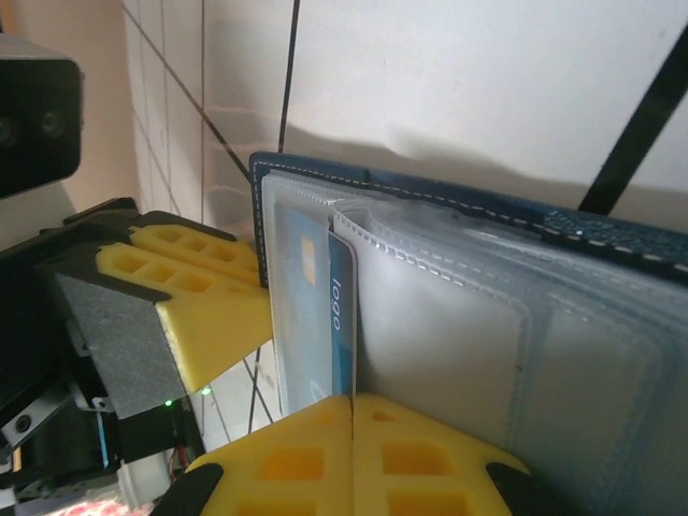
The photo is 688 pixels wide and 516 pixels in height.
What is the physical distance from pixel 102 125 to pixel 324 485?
0.581 meters

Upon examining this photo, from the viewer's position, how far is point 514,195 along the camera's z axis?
0.217ft

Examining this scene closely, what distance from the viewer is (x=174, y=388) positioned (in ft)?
0.452

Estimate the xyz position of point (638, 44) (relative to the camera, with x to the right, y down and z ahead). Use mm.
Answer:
(34, -25, 49)

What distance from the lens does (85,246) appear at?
152 millimetres

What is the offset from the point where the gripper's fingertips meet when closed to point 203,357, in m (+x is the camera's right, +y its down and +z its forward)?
(-0.047, -0.004, 0.042)

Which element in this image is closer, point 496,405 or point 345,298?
point 496,405

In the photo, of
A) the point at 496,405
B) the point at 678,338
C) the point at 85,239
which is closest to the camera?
the point at 678,338

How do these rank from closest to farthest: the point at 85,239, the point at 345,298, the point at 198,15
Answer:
the point at 345,298 → the point at 85,239 → the point at 198,15

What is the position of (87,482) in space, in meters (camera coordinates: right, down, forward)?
(-0.228, 0.196, 0.375)

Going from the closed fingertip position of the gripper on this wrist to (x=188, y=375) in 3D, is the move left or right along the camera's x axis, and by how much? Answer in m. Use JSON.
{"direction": "left", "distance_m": 0.051}

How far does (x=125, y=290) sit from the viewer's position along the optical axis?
0.129m

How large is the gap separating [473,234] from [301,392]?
80mm

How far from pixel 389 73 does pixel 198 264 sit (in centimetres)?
10.0

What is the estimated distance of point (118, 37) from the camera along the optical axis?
46.8 cm

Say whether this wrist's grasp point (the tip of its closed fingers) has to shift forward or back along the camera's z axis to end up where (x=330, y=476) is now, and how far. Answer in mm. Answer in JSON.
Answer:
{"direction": "back", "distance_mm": 33}

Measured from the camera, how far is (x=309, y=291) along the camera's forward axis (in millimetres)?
108

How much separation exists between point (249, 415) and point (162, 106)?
0.232m

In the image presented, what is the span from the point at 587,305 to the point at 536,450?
0.024m

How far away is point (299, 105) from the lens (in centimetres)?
12.5

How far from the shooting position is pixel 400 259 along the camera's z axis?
0.073m

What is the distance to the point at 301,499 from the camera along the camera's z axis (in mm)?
57

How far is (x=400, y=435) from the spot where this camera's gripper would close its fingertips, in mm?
23

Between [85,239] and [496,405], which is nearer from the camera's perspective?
[496,405]

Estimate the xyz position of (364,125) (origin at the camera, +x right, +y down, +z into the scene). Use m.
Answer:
(0.005, -0.032, 0.098)

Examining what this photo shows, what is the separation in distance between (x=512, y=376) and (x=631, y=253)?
0.92 inches
